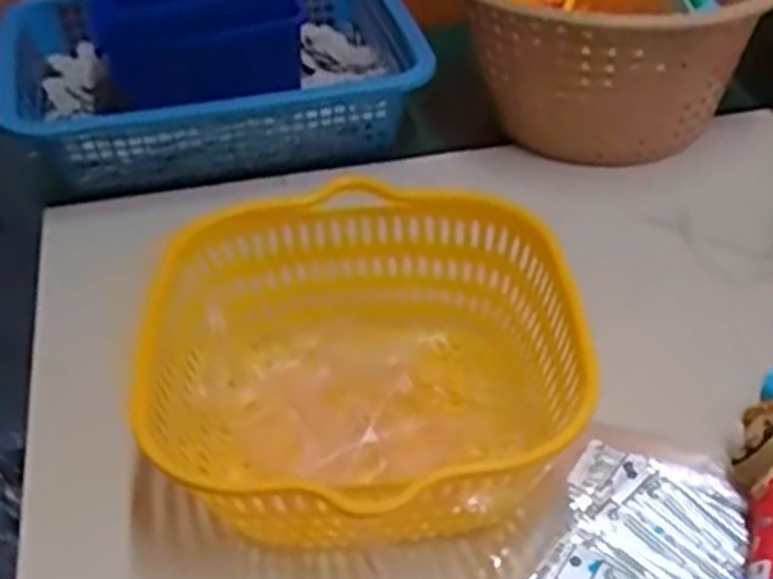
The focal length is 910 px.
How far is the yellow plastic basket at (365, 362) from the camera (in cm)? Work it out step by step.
Edge pixels: (132, 362), (598, 362)
Actual span ≈ 22.4 cm
Span in pixels = 598 - 132 = 466 px
Distance from the camera = focal length × actual span / span in pixels = 910 × 22.4 / 466 = 43.7 cm
